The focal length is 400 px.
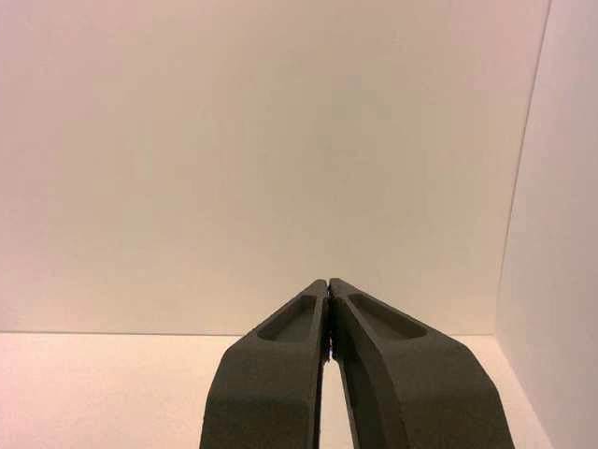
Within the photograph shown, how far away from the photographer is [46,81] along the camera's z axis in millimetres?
551

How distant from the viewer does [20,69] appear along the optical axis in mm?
548

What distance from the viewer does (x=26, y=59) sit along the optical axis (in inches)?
21.36

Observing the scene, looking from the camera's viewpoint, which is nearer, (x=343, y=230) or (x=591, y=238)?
(x=591, y=238)

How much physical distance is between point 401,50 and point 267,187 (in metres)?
0.256

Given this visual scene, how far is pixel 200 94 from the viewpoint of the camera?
0.541 meters

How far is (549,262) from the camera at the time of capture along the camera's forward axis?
49.7 centimetres

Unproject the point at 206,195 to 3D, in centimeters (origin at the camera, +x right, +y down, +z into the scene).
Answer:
(-13.6, -4.4, 59.3)

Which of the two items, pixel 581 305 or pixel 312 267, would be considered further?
pixel 312 267

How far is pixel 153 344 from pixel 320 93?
48.6cm

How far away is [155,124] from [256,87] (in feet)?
0.503

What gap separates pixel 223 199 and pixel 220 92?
153 mm

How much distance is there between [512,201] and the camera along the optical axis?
0.573m

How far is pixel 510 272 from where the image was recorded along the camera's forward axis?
587mm

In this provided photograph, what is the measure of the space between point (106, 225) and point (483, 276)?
0.593 metres

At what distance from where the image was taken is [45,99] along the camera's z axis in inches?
22.07

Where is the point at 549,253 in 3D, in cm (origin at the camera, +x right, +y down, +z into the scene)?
(32.0, 3.8, 49.7)

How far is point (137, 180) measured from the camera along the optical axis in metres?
0.593

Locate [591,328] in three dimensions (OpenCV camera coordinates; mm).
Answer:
(322, 115, 427)

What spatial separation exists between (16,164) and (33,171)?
2.7 cm
